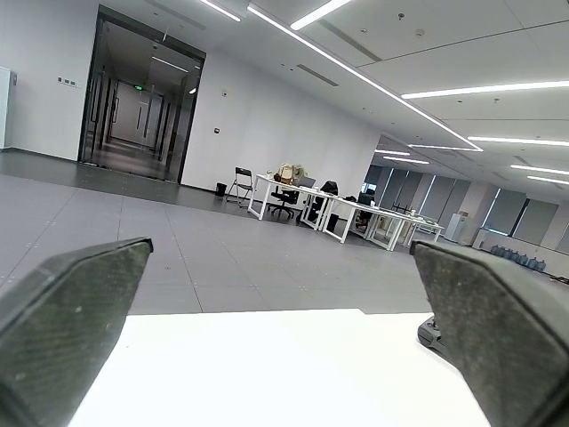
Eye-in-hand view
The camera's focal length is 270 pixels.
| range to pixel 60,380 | 6.5 cm |
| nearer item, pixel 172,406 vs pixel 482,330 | pixel 482,330 |
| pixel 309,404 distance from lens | 34.0 cm |
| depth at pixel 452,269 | 7.8 cm |
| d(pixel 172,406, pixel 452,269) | 32.1 cm |
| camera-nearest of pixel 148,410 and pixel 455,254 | pixel 455,254 |
